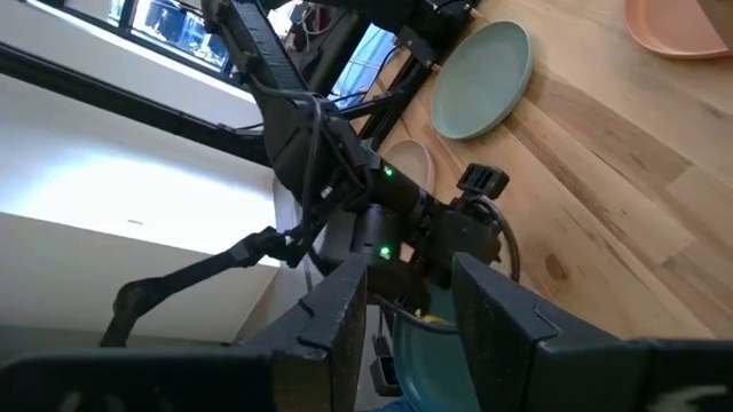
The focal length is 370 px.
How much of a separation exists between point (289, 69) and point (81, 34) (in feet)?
11.609

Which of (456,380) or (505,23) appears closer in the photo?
(456,380)

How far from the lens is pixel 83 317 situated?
302.9 centimetres

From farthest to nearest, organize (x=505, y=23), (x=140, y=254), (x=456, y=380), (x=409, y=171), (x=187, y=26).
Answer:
(x=187, y=26), (x=140, y=254), (x=409, y=171), (x=505, y=23), (x=456, y=380)

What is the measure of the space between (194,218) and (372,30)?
265.2 centimetres

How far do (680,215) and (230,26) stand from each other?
0.436 metres

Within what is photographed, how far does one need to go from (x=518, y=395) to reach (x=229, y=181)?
367.8cm

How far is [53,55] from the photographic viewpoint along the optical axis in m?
2.833

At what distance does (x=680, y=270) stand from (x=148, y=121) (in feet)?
2.421

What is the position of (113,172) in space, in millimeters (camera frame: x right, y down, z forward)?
(-2045, -273, 2897)

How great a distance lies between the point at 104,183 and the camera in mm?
2806

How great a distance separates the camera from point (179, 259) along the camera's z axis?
2917 millimetres

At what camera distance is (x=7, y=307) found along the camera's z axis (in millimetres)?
2778

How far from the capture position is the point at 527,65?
0.480m

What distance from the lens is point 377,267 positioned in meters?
0.276

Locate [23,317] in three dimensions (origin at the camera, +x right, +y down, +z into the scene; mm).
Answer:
(-2739, 866, 2877)

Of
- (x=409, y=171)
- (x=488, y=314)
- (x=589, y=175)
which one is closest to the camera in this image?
(x=488, y=314)

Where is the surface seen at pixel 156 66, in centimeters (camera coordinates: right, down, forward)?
(-182.4, -117.6, 308.8)

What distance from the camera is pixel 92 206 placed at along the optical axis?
2661mm

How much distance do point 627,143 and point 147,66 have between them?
11.844 feet

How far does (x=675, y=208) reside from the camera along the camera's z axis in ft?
1.057

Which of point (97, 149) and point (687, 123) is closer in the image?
point (687, 123)

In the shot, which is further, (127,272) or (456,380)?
(127,272)
